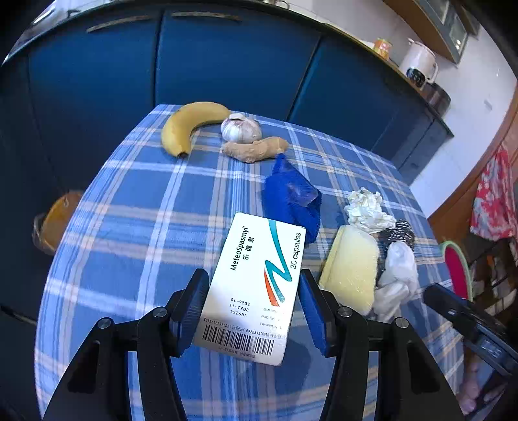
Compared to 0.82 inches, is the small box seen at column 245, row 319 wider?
Yes.

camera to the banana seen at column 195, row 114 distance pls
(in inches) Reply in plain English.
9.4 inches or so.

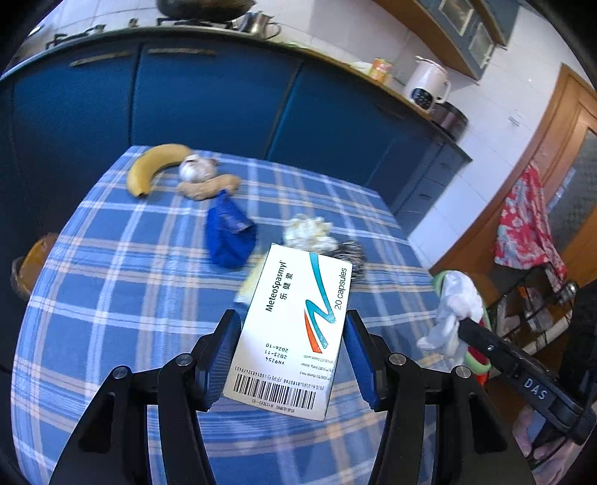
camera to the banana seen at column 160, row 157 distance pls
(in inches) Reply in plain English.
11.2 inches or so.

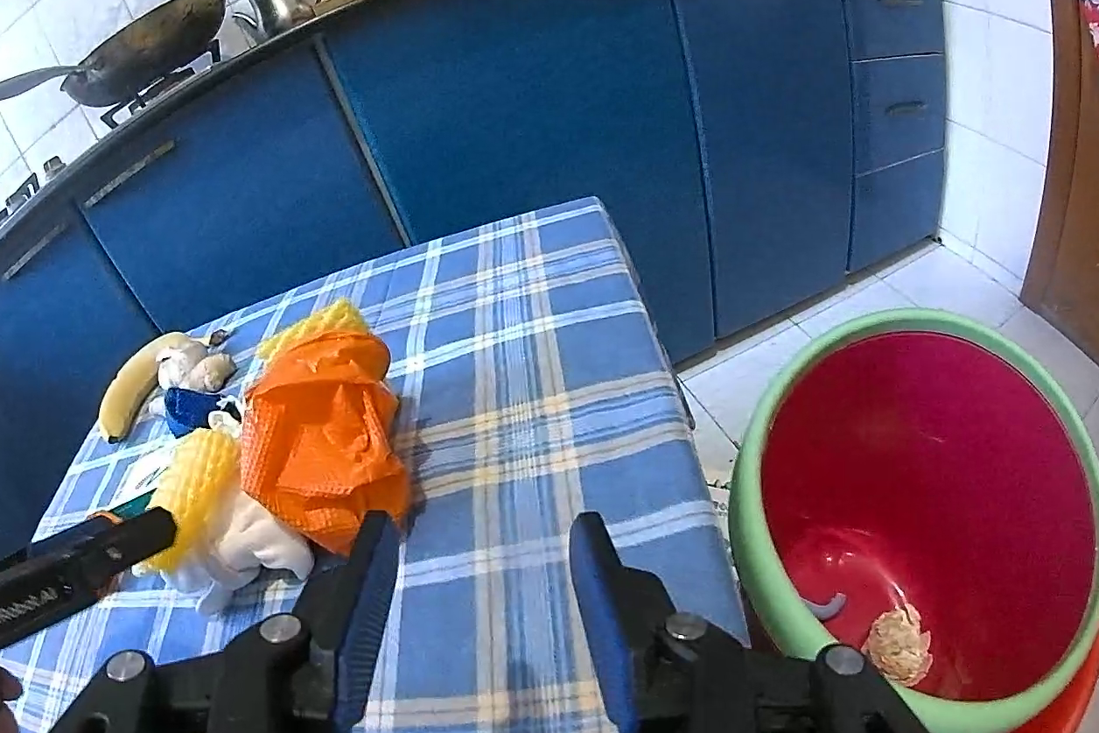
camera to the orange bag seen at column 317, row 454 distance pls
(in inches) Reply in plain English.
9.2 inches or so.

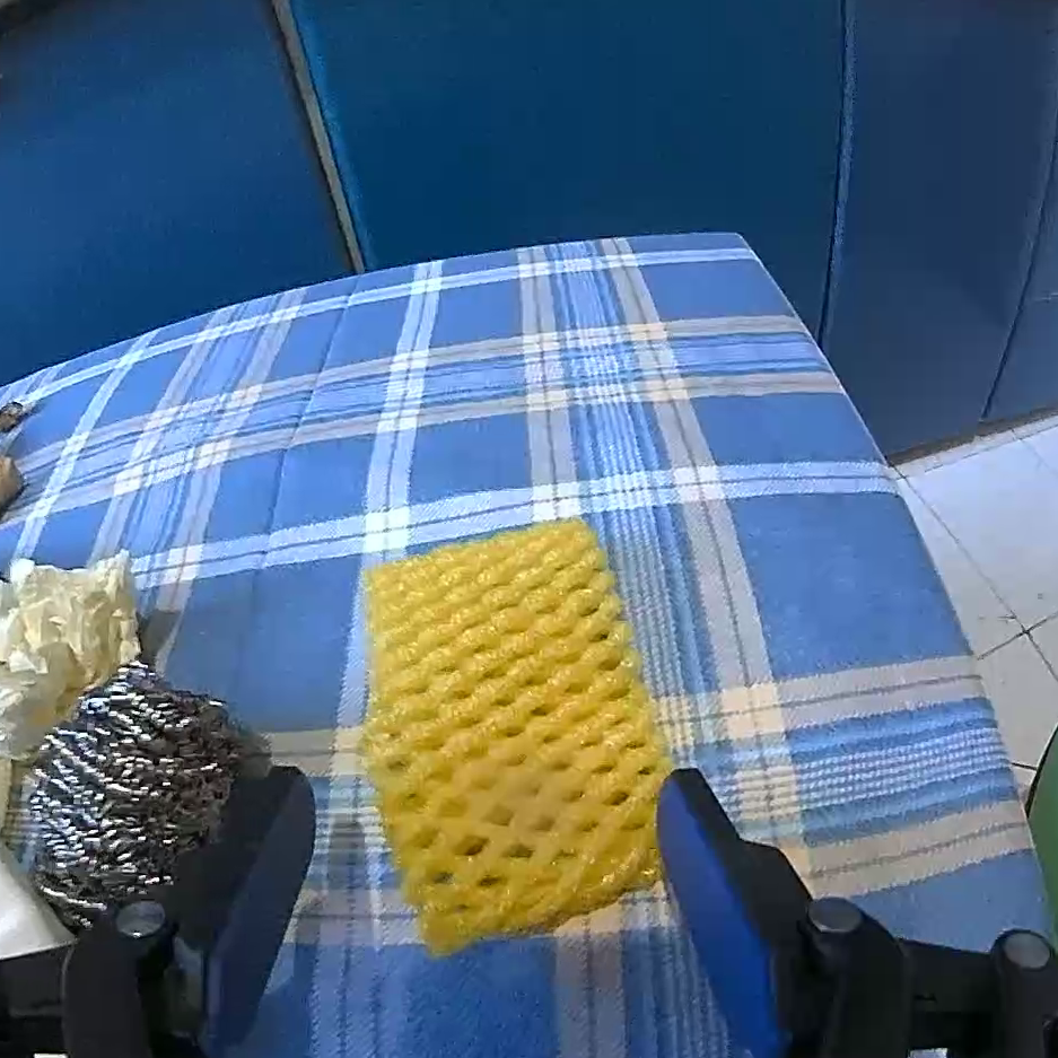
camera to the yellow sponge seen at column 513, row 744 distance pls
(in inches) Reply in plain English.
5.6 inches or so.

